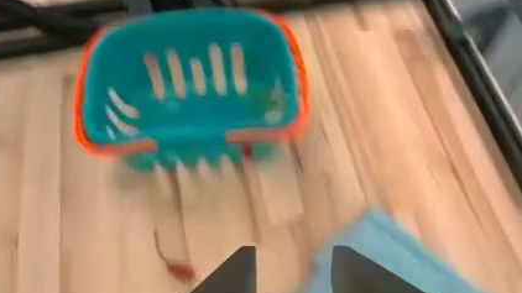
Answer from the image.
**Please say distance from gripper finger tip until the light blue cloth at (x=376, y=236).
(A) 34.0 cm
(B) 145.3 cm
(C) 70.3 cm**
A

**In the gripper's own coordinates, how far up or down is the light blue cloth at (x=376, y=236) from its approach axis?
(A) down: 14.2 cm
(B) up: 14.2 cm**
A

